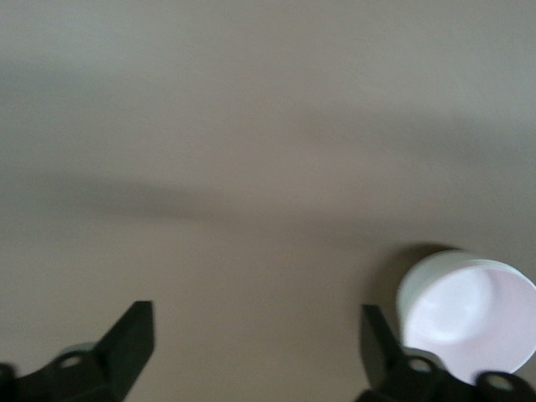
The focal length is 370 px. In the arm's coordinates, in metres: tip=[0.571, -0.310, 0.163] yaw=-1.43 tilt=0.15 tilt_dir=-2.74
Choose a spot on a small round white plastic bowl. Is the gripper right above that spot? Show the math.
Small round white plastic bowl: pixel (470, 309)
Spot straight below the gripper: (260, 218)
Error right in the image: about 0.180 m
Error up in the image: about -0.083 m
Image right, in the arm's axes = (cos(yaw), sin(yaw)) = (cos(-1.43), sin(-1.43)) = (0.140, -0.990)
Image up, in the arm's axes = (-sin(yaw), cos(yaw)) = (0.990, 0.140)
Move = error right * image right + error up * image up = 0.180 * (0.140, -0.990) + (-0.083) * (0.990, 0.140) = (-0.057, -0.190) m
Goal = tip + move = (0.571, -0.310) + (-0.057, -0.190) = (0.514, -0.500) m
Distance to move = sqrt((-0.057)^2 + (-0.190)^2) = 0.198 m
Lined up (within 0.02 m)? 0.198 >= 0.02, so no
